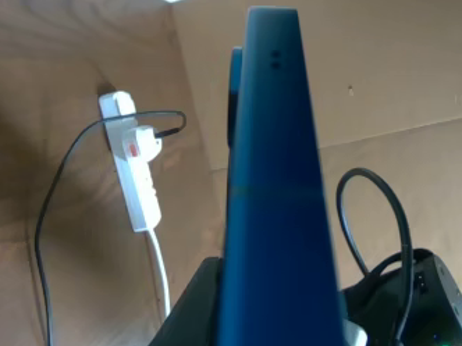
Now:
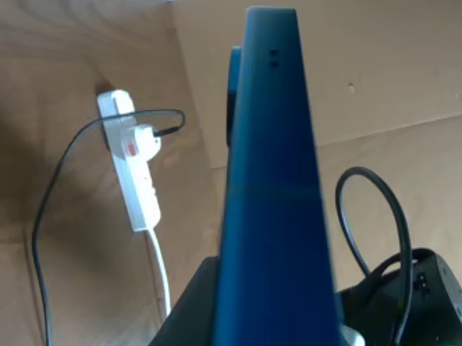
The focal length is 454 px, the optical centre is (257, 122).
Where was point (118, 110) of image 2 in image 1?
[120, 111]
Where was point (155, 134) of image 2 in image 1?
[156, 135]
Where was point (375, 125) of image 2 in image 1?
[374, 128]
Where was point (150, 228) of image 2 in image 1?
[151, 229]
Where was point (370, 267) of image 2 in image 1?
[369, 267]
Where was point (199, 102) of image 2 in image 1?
[200, 104]
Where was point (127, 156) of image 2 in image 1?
[128, 157]
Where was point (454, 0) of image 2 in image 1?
[453, 5]
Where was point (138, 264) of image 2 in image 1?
[138, 264]
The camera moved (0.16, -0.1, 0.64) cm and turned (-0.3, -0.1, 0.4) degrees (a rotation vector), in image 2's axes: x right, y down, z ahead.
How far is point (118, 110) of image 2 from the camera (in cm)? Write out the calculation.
Match in image 1: (120, 111)
Lens distortion: small
Corrected for the turn = (120, 111) rotated by (0.3, 0.1, -0.4) degrees = (121, 110)
Parallax in x = 121 - 118 = 3 px, too small to triangulate
Estimated depth: about 64.0 cm
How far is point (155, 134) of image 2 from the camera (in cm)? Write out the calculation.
Match in image 1: (156, 135)
Lens distortion: small
Corrected for the turn = (156, 135) rotated by (0.3, 0.1, -0.4) degrees = (157, 133)
Parallax in x = 157 - 155 = 2 px, too small to triangulate
Estimated depth: about 65.4 cm
